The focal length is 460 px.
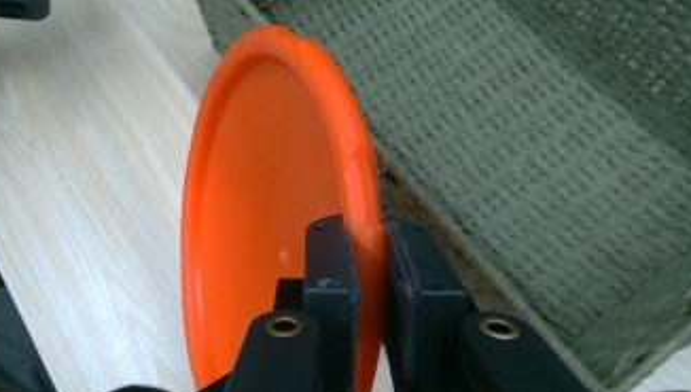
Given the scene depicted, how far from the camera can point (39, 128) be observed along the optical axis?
39.7 centimetres

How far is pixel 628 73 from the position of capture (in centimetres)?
40.1

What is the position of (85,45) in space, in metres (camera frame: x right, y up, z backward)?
(-0.248, 0.144, -0.431)

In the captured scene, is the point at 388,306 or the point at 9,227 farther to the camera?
the point at 9,227

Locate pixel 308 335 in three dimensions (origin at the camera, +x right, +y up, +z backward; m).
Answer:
(-0.005, -0.020, -0.066)

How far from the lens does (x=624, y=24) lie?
0.38 metres

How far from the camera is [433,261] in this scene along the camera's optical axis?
3.27 inches

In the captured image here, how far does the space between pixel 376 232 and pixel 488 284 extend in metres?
0.15

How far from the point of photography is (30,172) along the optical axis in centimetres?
37.9

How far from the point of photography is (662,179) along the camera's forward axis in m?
0.36

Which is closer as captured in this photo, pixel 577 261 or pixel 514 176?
pixel 577 261

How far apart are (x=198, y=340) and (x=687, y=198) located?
363mm

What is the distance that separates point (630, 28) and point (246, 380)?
1.399 feet

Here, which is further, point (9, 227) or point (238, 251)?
point (9, 227)

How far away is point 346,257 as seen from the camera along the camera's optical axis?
8.4cm

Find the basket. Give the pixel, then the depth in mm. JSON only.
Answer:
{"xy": [547, 123], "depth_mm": 385}

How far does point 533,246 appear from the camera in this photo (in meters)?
0.35

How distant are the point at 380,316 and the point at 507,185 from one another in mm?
301
